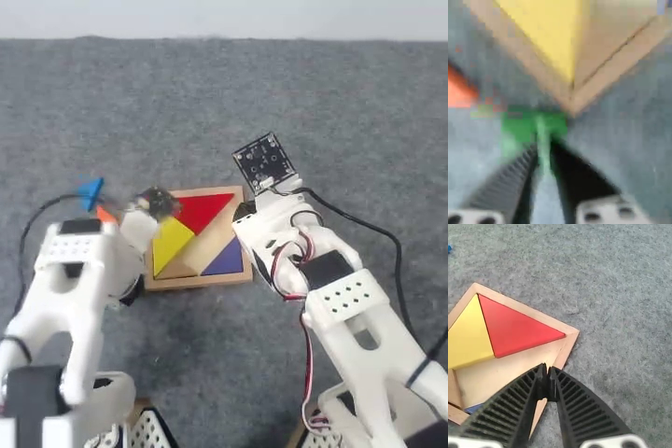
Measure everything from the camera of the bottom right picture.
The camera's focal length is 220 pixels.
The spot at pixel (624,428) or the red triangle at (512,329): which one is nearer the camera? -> spot at pixel (624,428)
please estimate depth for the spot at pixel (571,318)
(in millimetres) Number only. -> 234
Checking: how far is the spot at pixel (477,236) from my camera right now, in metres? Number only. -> 0.264
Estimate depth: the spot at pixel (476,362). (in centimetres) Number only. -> 20.4
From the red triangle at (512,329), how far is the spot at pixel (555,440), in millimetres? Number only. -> 107
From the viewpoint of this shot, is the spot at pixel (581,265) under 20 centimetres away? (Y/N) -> N
